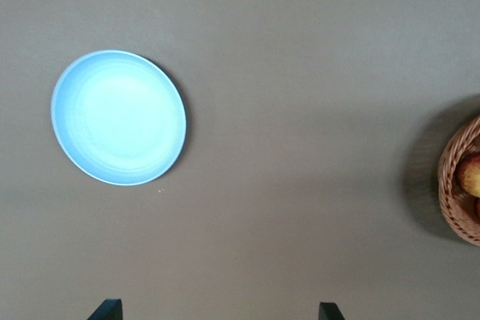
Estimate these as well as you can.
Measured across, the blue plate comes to 200 mm.
